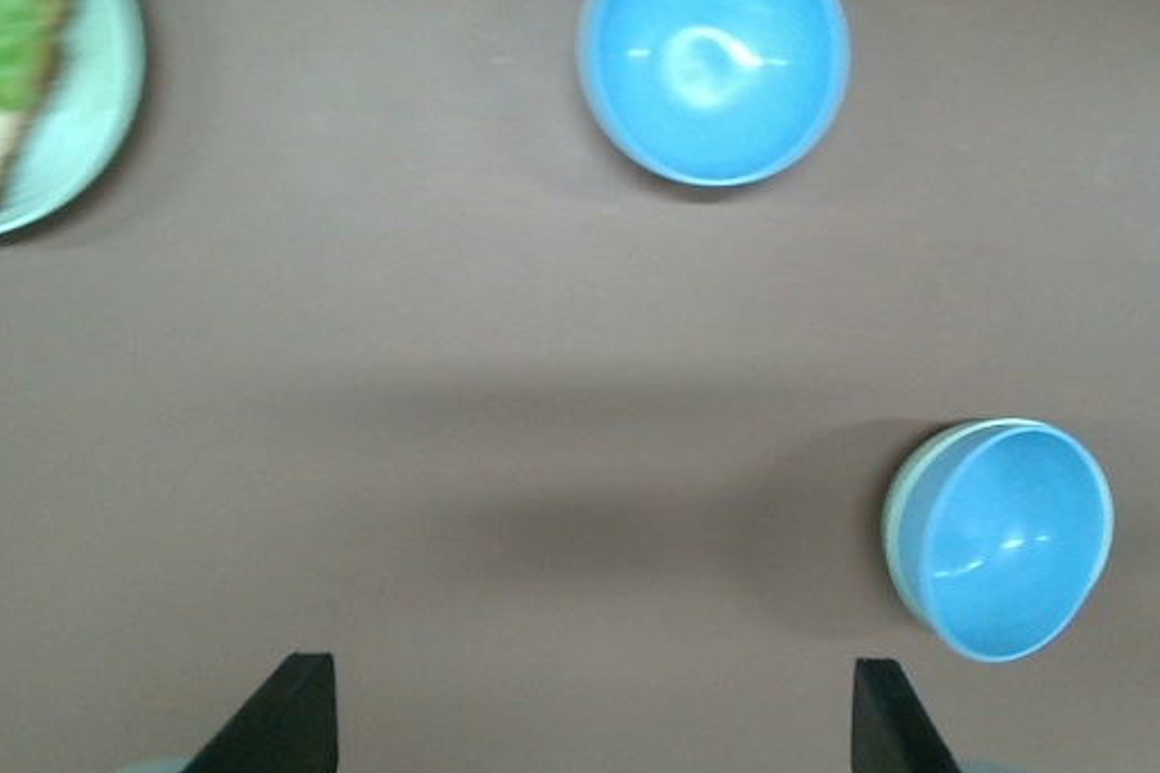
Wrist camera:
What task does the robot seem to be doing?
Sorting or stacking tableware
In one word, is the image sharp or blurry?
Blurry
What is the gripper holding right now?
Nothing
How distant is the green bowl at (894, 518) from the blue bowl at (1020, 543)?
~0.097 m
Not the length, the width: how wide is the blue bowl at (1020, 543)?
~0.139 m
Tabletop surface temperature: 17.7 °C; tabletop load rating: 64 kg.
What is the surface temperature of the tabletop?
17.7 °C
